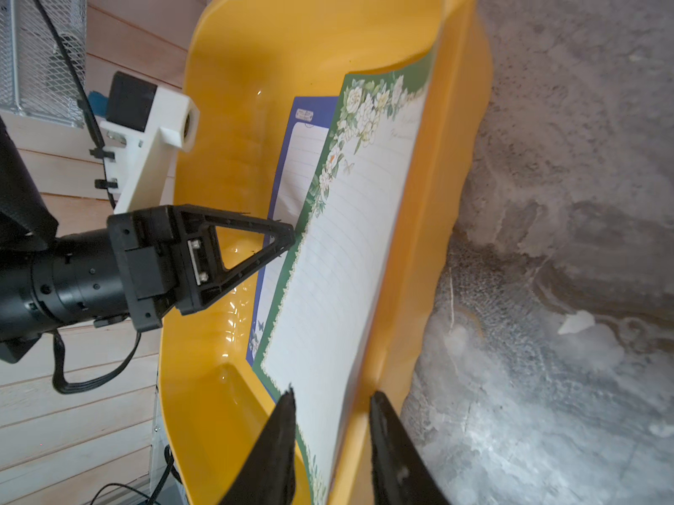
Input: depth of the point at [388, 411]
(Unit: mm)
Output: 85
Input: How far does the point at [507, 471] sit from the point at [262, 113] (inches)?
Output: 11.4
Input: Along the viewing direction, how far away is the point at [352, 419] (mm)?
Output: 96
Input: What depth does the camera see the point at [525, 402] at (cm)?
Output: 12.6
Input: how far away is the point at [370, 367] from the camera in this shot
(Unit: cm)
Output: 9.5
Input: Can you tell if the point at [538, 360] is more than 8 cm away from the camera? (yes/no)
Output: yes
